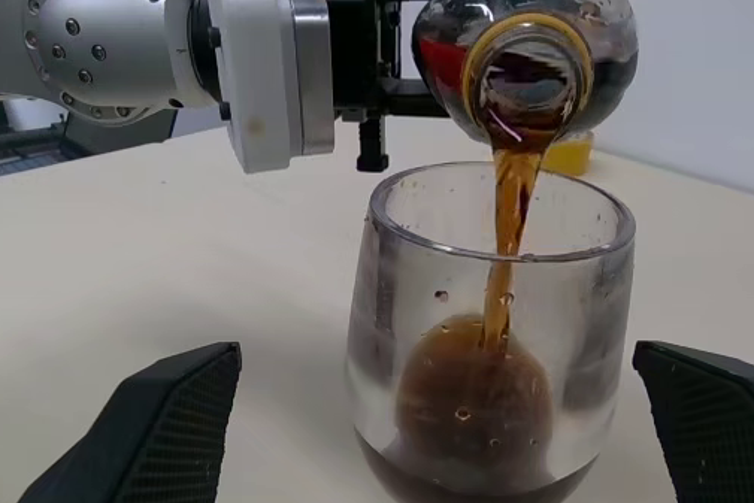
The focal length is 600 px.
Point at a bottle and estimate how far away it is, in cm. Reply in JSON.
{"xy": [526, 44], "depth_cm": 13.0}
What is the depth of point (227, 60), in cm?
18.3
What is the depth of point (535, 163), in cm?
15.1
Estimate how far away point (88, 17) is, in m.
0.222
